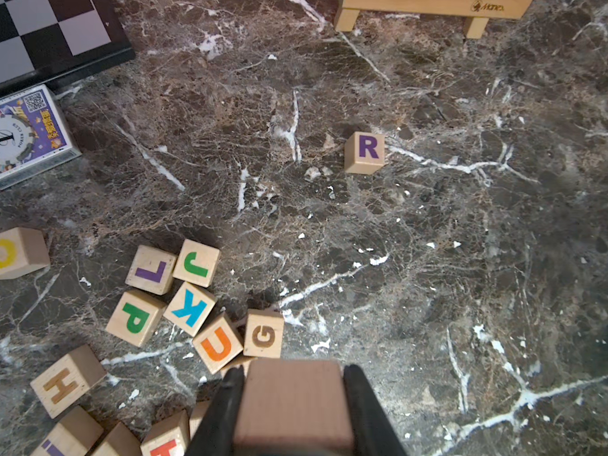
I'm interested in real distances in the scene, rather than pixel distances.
[request] Can you estimate how far the spot at pixel <489, 250> is from the spot at pixel <571, 433>? Tell me briefly.
[reply] roughly 17.8 cm
[request] In this image, is the spot at pixel <248, 121> over 70 cm away from the camera? Reply YES or NO.
[reply] NO.
[request] Estimate the camera's range to the spot at pixel <571, 433>. Tell me briefly.
[reply] Close to 32.0 cm.
